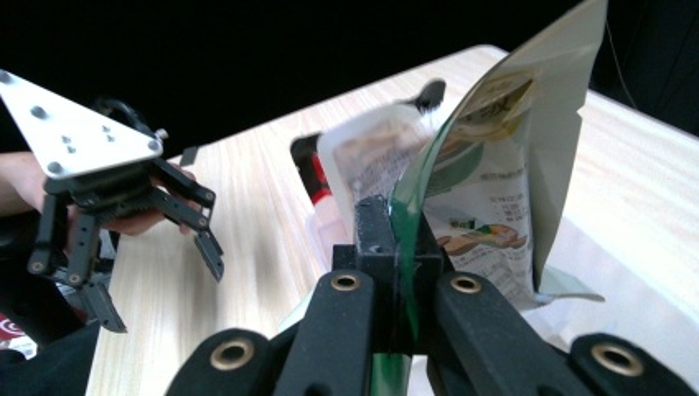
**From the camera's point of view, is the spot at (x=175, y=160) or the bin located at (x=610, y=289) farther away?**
Farther: the spot at (x=175, y=160)

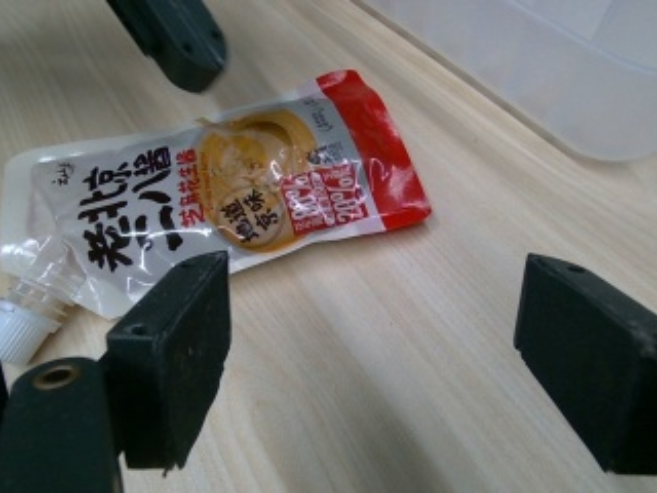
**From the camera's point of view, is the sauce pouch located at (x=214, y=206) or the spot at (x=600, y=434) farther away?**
Farther: the sauce pouch located at (x=214, y=206)

